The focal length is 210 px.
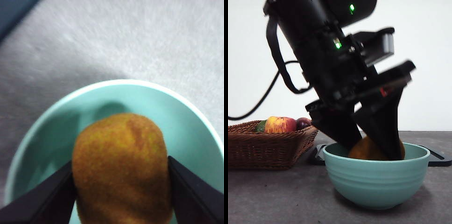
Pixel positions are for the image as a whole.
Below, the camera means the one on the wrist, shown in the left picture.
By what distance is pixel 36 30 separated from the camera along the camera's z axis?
180 mm

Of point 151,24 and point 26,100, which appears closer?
point 26,100

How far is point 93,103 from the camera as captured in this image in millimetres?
138

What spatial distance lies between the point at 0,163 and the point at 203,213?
0.143 m

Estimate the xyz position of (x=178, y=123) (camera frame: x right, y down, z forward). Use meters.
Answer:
(0.044, 0.007, 0.139)

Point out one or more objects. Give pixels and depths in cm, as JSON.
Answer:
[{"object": "yellow-brown fruit", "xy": [122, 171], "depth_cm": 10.3}]

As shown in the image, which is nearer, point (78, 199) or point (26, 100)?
point (78, 199)

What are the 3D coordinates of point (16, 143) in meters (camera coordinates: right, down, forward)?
(-0.072, 0.024, 0.164)

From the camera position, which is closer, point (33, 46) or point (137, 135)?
point (137, 135)

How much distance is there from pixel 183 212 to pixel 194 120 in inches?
2.19

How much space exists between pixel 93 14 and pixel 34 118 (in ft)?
0.338

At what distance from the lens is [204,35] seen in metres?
0.198

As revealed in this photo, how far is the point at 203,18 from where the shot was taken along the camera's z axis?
0.659ft

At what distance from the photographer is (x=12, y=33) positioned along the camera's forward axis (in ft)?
0.580

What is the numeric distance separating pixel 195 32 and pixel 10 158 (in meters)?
0.192

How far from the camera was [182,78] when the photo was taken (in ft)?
0.617

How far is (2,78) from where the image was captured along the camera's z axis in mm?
170

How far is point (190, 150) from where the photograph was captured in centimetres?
14.0
